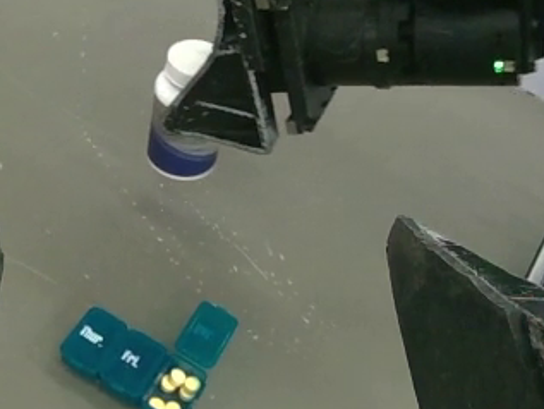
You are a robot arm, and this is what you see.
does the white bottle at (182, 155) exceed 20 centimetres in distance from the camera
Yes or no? Yes.
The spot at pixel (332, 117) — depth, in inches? It's about 25.8 inches away.
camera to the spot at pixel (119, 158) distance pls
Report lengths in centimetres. The depth is 54.9 centimetres.
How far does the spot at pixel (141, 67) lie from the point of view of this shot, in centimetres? Looks like 63.5 centimetres.
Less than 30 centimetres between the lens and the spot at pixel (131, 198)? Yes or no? No.
